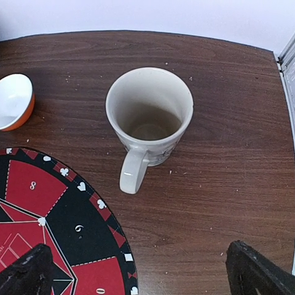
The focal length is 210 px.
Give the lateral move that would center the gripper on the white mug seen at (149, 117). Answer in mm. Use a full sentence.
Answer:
The side offset from the fingertips to the white mug seen at (149, 117) works out to 18 millimeters right.
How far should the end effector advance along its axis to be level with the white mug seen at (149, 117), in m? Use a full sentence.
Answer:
The white mug seen at (149, 117) lies ahead of the gripper tips, along the gripper axis, by 0.249 meters.
